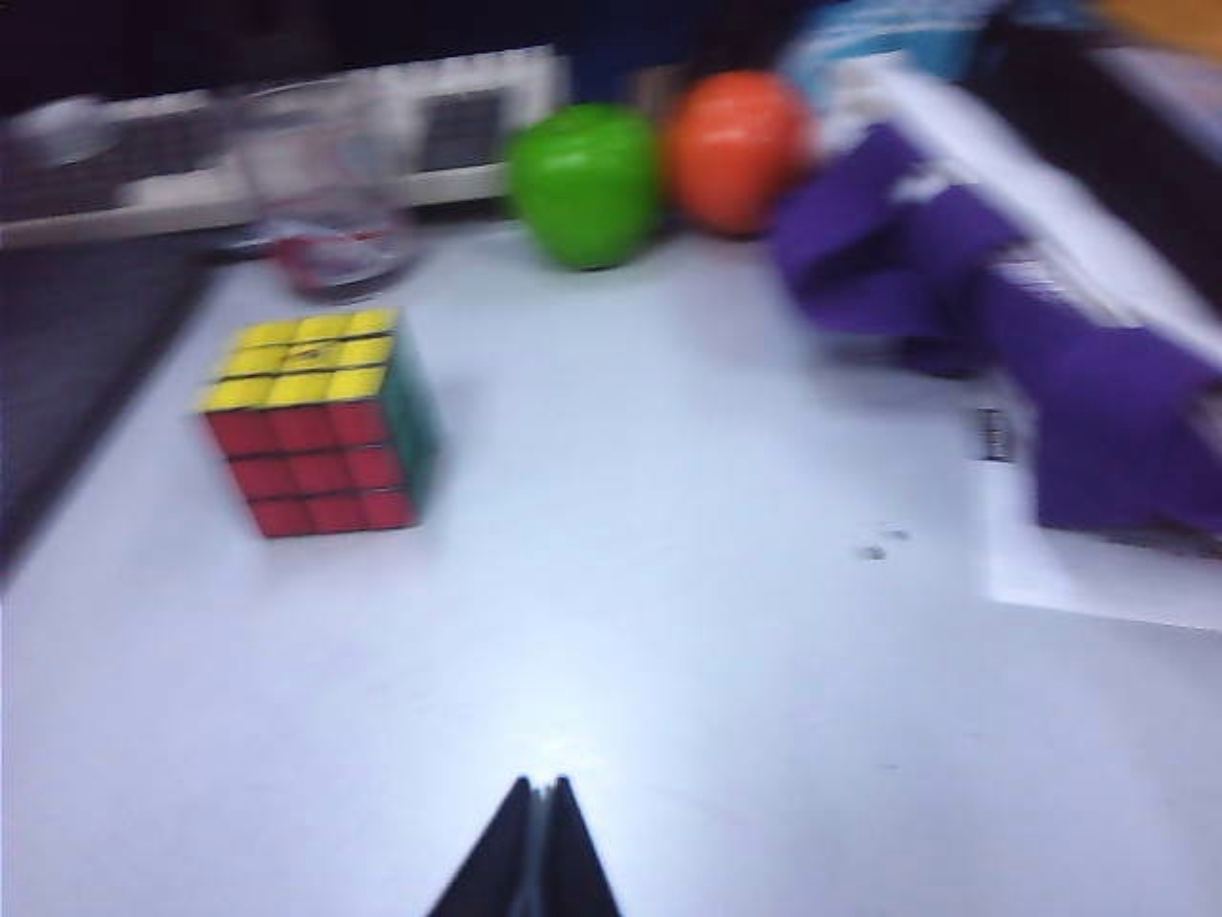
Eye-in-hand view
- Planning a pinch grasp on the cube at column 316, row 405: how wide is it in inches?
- 3.1 in
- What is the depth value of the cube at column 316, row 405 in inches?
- 10.9 in
